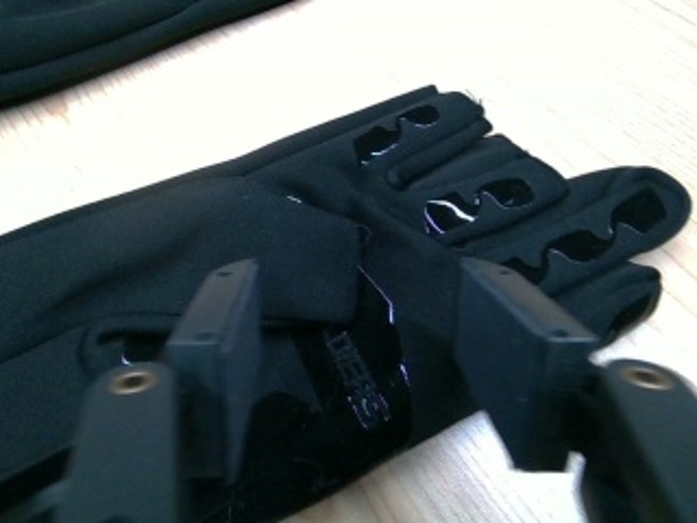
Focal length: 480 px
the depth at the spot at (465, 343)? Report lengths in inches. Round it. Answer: 4 inches.
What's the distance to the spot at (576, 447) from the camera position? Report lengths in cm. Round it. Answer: 7 centimeters.
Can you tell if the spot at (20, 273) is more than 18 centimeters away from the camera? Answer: No.
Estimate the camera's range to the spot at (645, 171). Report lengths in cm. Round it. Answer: 15 centimeters.
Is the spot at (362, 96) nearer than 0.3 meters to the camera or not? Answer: Yes.
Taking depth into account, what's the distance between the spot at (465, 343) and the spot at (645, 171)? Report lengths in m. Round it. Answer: 0.10 meters.
